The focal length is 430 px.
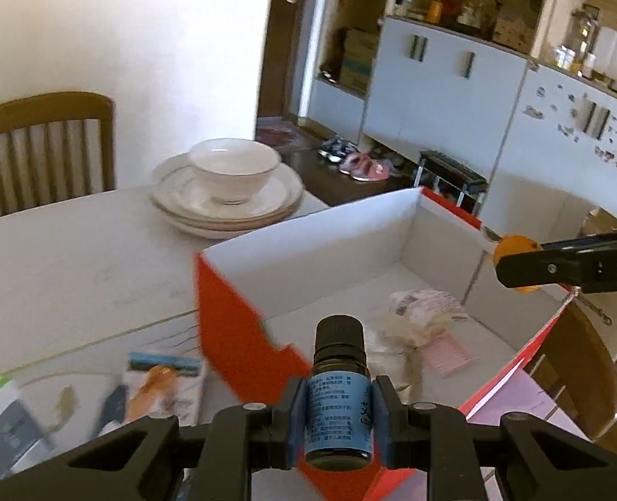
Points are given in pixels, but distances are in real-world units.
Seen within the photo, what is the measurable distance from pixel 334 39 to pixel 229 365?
118.17 inches

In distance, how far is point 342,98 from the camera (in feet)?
9.293

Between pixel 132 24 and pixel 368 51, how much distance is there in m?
1.858

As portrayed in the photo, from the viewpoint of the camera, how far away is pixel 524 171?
1836 millimetres

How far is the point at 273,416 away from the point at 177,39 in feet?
4.097

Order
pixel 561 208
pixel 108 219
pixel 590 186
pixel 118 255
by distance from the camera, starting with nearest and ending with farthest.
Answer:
pixel 118 255 → pixel 108 219 → pixel 590 186 → pixel 561 208

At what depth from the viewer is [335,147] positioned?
2760 millimetres

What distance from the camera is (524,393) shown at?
1.251 ft

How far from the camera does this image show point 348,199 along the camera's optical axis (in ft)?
7.737

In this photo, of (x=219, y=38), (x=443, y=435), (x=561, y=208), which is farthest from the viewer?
(x=561, y=208)

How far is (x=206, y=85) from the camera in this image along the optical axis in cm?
123.6

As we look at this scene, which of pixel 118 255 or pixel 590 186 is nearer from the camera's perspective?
pixel 118 255

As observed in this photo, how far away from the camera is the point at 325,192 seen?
2.390m

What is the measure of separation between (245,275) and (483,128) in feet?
6.431

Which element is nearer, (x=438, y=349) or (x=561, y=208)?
(x=438, y=349)

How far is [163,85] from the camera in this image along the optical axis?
115.9 centimetres

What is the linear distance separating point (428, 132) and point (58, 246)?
7.097 feet

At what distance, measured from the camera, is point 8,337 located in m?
0.353

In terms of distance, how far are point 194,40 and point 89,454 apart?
128.2 centimetres

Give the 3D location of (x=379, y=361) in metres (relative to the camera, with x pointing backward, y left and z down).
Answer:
(-0.357, -0.060, 0.095)

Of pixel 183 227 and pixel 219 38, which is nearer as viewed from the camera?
pixel 183 227

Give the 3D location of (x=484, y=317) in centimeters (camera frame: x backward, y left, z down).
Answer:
(-45.4, -19.9, 7.4)

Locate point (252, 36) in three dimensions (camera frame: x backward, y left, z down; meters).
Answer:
(-1.222, 0.182, -0.669)
